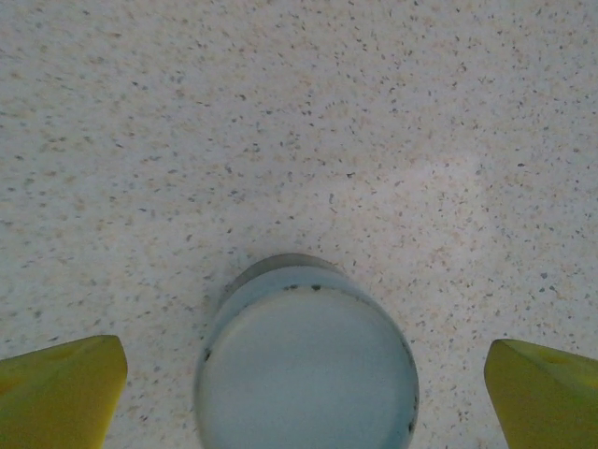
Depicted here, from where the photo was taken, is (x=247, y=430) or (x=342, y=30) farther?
(x=342, y=30)

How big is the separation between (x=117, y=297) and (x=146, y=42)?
155 mm

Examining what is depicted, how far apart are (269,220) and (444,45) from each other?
0.161 metres

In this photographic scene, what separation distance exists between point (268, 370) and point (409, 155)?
16.5 cm

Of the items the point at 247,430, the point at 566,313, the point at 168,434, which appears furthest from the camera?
the point at 566,313

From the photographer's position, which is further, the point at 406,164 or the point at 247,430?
the point at 406,164

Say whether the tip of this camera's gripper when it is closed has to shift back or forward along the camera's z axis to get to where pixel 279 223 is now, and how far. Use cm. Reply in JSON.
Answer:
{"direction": "forward", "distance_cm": 12.1}

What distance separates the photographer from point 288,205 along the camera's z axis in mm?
216

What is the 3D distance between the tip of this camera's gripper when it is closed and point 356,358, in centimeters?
2.2

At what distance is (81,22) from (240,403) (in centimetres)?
24.1

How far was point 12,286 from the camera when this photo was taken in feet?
0.658

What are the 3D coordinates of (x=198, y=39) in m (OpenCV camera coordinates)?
(-0.063, -0.115, 0.225)

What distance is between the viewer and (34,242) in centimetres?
20.4

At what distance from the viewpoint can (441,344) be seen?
21.2 cm

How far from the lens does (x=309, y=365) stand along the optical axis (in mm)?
106

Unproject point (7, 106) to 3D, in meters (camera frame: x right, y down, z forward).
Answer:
(-0.172, -0.069, 0.212)

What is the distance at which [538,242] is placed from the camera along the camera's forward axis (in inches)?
8.78

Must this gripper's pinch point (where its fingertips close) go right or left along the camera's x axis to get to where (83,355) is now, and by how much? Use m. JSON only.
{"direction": "left", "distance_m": 0.048}

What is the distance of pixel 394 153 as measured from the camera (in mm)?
224

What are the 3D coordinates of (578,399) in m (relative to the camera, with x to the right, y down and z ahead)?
(0.049, 0.031, 0.063)

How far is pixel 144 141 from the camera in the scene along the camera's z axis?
0.215m

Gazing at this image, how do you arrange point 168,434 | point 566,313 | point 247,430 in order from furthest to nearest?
1. point 566,313
2. point 168,434
3. point 247,430

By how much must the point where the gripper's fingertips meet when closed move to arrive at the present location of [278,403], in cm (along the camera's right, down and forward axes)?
(-0.7, 1.8, 1.2)

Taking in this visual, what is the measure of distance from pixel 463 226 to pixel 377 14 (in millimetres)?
147

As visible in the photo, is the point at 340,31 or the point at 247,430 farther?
the point at 340,31

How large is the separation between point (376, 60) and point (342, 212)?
101mm

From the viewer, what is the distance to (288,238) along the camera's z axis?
214 mm
